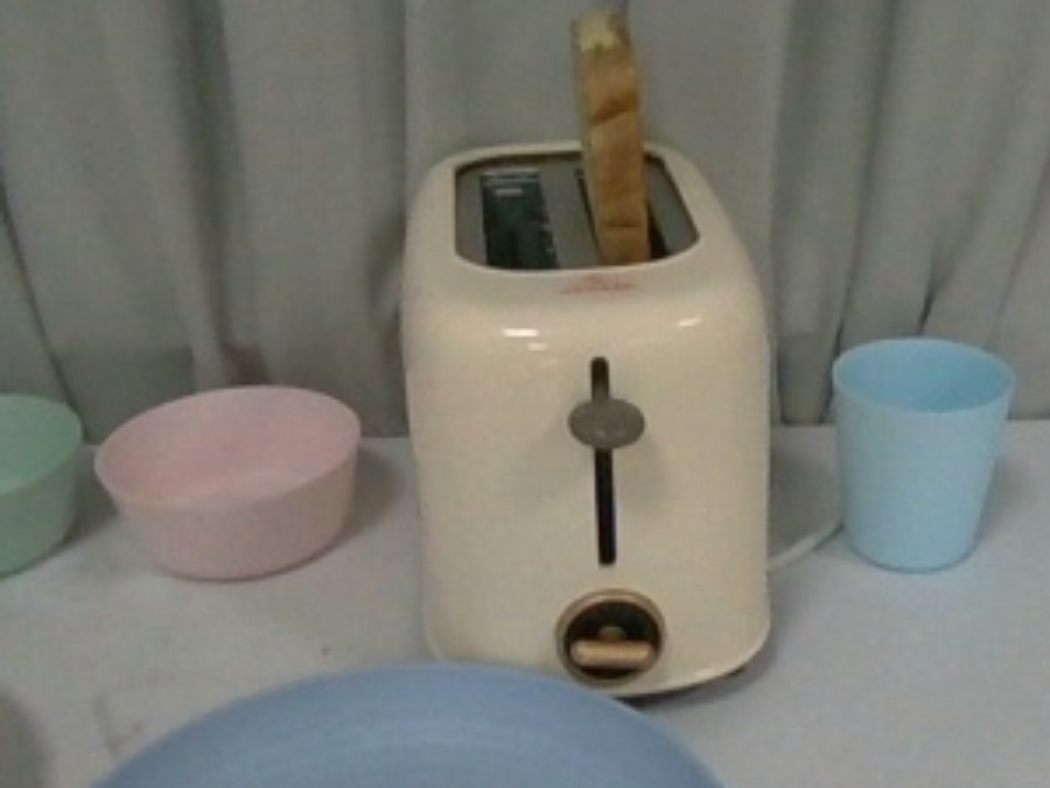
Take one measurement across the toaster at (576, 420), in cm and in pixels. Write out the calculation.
True size ≈ 12.6 cm
Edges: (411, 420), (768, 420)
Apparent size = 768 − 411 = 357 px
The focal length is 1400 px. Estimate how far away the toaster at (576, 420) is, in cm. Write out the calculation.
Depth = focal length × true size / apparent size = 1400 × 12.6 / 357 = 49.4 cm
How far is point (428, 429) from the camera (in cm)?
48.8
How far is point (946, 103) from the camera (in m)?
0.618
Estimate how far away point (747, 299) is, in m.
0.481
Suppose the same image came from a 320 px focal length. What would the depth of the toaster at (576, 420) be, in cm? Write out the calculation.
Depth = focal length × true size / apparent size = 320 × 12.6 / 357 = 11.3 cm
